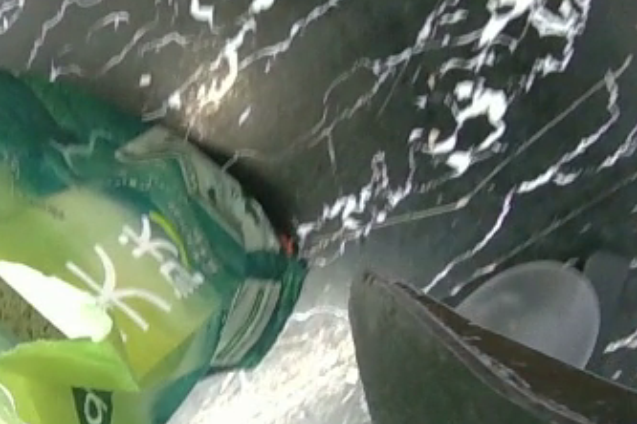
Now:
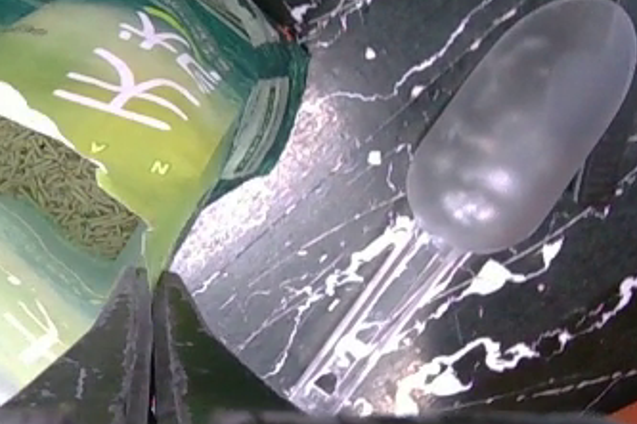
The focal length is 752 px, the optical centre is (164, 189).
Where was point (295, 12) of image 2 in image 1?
[301, 230]
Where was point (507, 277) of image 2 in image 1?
out of view
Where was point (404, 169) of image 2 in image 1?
hidden
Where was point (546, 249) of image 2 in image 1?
out of view
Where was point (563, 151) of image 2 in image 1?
hidden
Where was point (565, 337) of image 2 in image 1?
out of view
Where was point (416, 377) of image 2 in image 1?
out of view
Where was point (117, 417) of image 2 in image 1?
on the gripper
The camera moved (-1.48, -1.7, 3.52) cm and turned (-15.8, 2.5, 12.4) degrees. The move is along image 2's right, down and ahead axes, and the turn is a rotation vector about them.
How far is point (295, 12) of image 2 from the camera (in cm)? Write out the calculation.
Same point in image 1: (301, 230)
Lens distortion: small
With the camera's turn undone = (301, 230) rotated by (15.8, -2.5, -12.4) degrees = (254, -6)
Parallax in x = 254 - 295 = -41 px
Pixels from centre = 254 - 164 = 90 px
Depth = (focal length * move right - pixels from centre * move ahead) / parallax = (752 * (-1.48) - 90 * 3.52) / (-41) = (-1112.96 - 316.8) / (-41) = -1429.76 / (-41) = 34.9 cm
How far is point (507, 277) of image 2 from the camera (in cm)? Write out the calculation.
Same point in image 1: out of view, so can't triangulate
Estimated depth: about 35.3 cm
